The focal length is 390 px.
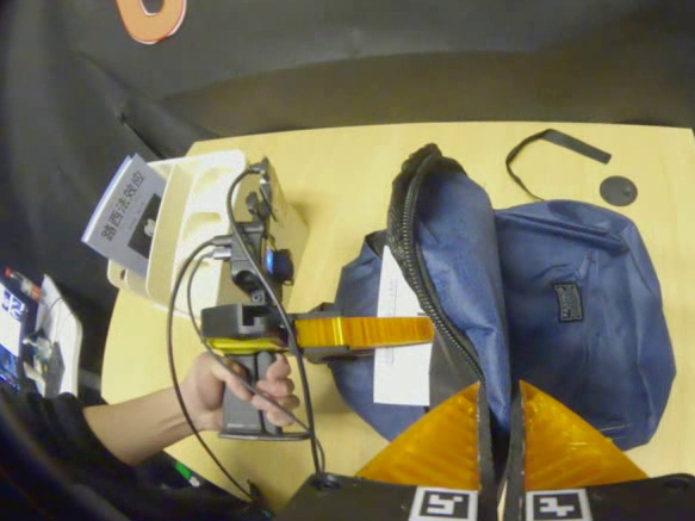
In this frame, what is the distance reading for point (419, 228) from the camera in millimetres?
156

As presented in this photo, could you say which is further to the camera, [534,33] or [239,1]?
[239,1]

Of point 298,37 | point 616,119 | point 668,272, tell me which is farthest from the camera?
point 298,37

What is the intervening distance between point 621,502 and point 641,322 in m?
0.36

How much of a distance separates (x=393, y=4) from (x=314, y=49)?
0.18m

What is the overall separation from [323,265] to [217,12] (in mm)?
573

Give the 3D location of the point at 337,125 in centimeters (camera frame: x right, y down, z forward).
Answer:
(-3.5, -31.0, 77.8)

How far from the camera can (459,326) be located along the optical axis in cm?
14.1

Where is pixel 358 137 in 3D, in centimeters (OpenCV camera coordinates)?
(0.9, -26.7, 73.6)

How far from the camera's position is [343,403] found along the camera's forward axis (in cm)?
49.7

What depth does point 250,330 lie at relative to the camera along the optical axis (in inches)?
11.31

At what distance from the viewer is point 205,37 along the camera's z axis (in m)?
0.63

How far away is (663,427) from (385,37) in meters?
0.69

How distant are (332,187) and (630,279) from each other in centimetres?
51.4

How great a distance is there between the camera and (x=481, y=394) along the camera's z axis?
126 millimetres

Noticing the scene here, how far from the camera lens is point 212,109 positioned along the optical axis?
0.85 m

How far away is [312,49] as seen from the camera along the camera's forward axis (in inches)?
22.53

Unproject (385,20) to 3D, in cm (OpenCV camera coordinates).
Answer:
(1.9, -38.0, 46.5)

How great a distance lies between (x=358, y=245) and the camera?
60.5 centimetres

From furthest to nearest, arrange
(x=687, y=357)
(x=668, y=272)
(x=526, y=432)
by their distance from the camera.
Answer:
(x=668, y=272), (x=687, y=357), (x=526, y=432)

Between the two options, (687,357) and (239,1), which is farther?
(239,1)

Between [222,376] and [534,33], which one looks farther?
[534,33]

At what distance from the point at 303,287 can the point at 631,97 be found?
59.9 centimetres
